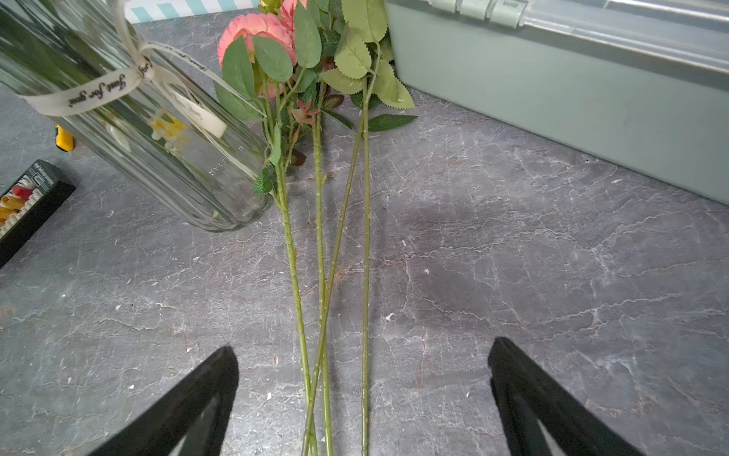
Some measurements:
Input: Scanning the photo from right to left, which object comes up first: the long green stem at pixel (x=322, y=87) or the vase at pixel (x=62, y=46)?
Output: the long green stem
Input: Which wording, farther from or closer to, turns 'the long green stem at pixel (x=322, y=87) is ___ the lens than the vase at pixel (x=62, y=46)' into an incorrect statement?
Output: closer to
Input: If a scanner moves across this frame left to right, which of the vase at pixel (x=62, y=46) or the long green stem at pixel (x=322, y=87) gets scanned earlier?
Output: the vase
